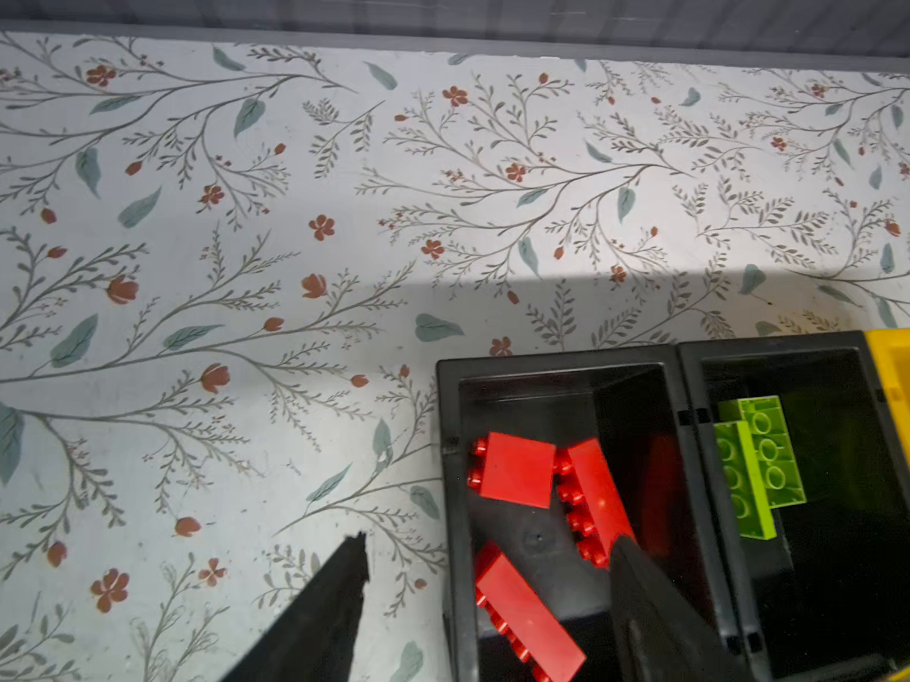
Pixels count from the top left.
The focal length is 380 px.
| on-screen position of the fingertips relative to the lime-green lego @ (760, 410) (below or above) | Below. |
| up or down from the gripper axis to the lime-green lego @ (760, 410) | Down. |
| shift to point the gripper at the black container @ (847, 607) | 8.3 inches to the right, then 5.6 inches down. |
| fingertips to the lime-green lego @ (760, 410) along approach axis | 5.9 inches. |
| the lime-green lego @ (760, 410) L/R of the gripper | Right. |
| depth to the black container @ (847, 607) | 8.8 inches. |
